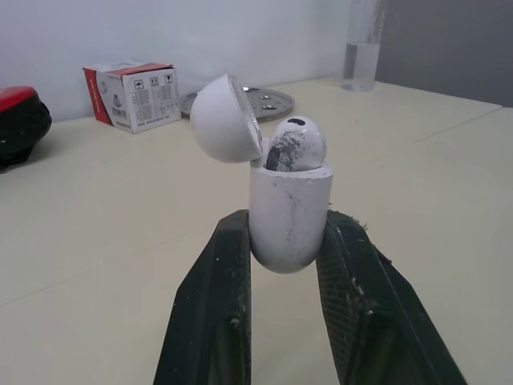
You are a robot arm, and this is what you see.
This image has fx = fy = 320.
Q1. Planning a pinch grasp on the lid at <223, 120>: how wide is it (inches)? Just the number.
A1. 0.6

